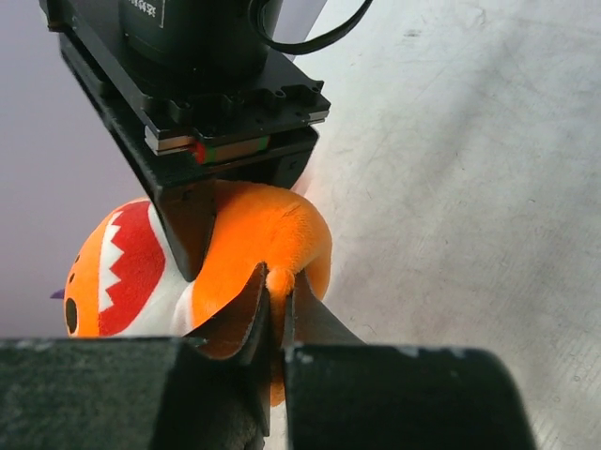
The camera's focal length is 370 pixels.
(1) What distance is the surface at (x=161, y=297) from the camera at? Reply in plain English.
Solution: The camera is separated from the surface at (x=161, y=297) by 18.7 centimetres.
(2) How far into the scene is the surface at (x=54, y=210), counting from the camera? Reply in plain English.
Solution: In camera coordinates, the surface at (x=54, y=210) has a depth of 55.8 centimetres.
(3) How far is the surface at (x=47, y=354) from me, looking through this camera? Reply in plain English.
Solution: Along the camera's viewing axis, the surface at (x=47, y=354) is 3.3 centimetres out.
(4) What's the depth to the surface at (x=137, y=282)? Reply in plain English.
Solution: The surface at (x=137, y=282) sits 18.9 centimetres from the camera.
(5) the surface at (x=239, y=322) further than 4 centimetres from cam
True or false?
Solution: True.
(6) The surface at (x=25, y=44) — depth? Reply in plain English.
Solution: The photo places the surface at (x=25, y=44) at a depth of 47.7 centimetres.
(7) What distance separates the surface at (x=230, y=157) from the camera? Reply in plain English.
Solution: Looking through the camera, the surface at (x=230, y=157) is about 13.7 centimetres away.
